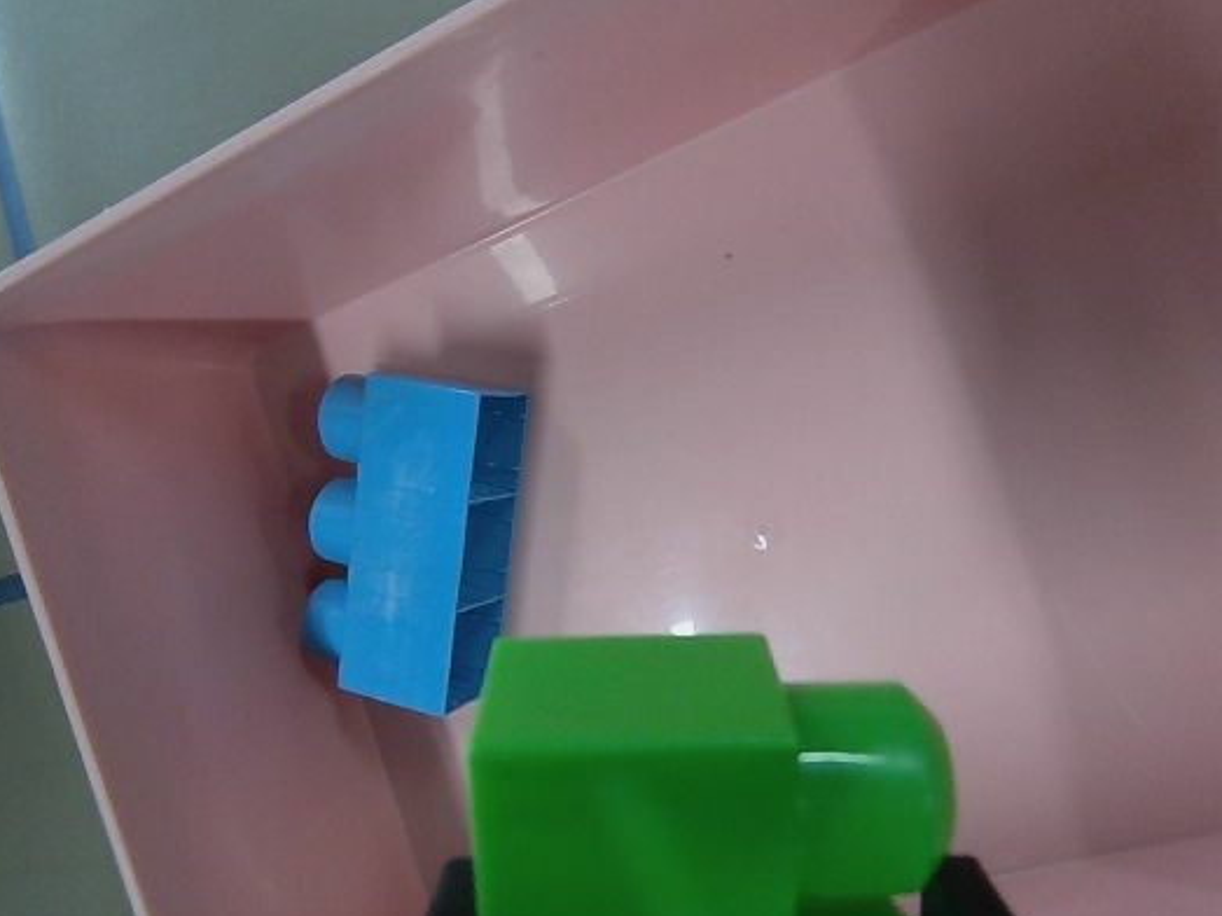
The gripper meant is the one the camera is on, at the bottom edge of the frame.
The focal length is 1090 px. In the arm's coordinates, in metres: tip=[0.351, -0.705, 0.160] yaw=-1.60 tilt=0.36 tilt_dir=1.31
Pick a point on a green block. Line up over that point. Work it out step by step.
Green block: at (648, 849)
Going straight down, the gripper lands at: (708, 910)
Offset right in the picture ≈ 0.002 m
Offset up in the picture ≈ 0.019 m
Picture right, in the arm's axes = (cos(yaw), sin(yaw)) = (cos(-1.60), sin(-1.60)) = (-0.029, -1.000)
Picture up, in the arm's axes = (-sin(yaw), cos(yaw)) = (1.000, -0.029)
Move = offset right × picture right + offset up × picture up = 0.002 × (-0.029, -1.000) + 0.019 × (1.000, -0.029) = (0.019, -0.003) m
Target = tip + move = (0.351, -0.705) + (0.019, -0.003) = (0.370, -0.708) m
Distance to move = √(0.019² + (-0.003)²) = 0.019 m
Already lined up (within 0.02 m)? 0.019 < 0.02, so yes
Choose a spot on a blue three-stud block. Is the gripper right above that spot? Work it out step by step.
Blue three-stud block: at (419, 543)
Going straight down, the gripper lands at: (708, 910)
Offset right in the picture ≈ -0.118 m
Offset up in the picture ≈ 0.048 m
Picture right, in the arm's axes = (cos(yaw), sin(yaw)) = (cos(-1.60), sin(-1.60)) = (-0.029, -1.000)
Picture up, in the arm's axes = (-sin(yaw), cos(yaw)) = (1.000, -0.029)
Move = offset right × picture right + offset up × picture up = -0.118 × (-0.029, -1.000) + 0.048 × (1.000, -0.029) = (0.051, 0.117) m
Target = tip + move = (0.351, -0.705) + (0.051, 0.117) = (0.402, -0.588) m
Distance to move = √(0.051² + 0.117²) = 0.128 m
Lined up (within 0.02 m)? 0.128 ≥ 0.02, so no
